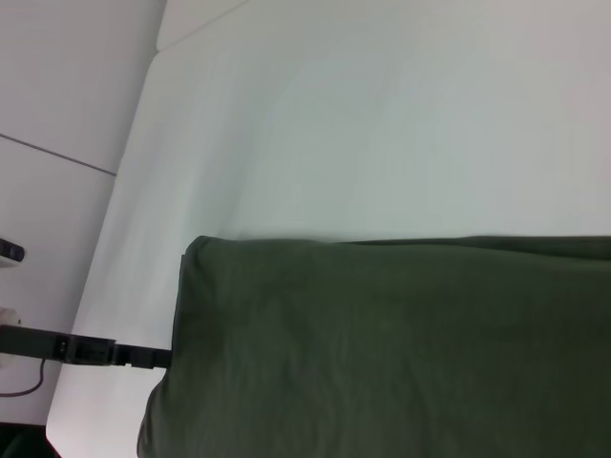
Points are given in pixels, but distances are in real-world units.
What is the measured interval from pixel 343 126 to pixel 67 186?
1.966 feet

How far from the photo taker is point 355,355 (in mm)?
372

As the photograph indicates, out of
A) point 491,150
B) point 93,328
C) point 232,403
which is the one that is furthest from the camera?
point 93,328

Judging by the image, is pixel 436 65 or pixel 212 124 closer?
pixel 436 65

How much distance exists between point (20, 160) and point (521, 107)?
761mm

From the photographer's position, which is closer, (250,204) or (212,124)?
(250,204)

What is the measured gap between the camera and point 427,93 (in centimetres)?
38.8

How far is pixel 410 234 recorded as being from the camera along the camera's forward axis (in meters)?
0.365

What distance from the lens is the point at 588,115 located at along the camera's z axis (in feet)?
0.960

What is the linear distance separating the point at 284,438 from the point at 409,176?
0.199m

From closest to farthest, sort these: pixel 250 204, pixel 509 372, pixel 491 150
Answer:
pixel 509 372 → pixel 491 150 → pixel 250 204

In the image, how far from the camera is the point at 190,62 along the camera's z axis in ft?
2.585

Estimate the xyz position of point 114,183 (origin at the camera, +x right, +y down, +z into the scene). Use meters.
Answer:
(-0.318, -0.077, 0.939)

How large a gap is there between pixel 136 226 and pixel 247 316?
1.223ft

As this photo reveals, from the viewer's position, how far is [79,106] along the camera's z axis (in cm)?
90.1

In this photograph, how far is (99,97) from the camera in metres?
0.917

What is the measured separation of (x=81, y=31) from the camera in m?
0.895

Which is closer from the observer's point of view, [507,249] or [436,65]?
[507,249]

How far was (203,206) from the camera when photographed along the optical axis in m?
0.633

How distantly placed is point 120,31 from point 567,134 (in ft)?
2.669

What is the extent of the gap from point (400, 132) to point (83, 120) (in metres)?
0.664

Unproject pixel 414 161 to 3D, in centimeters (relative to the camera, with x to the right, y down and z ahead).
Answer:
(6.8, -4.6, 38.0)

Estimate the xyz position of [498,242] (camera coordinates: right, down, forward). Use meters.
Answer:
(0.101, 0.006, 0.312)
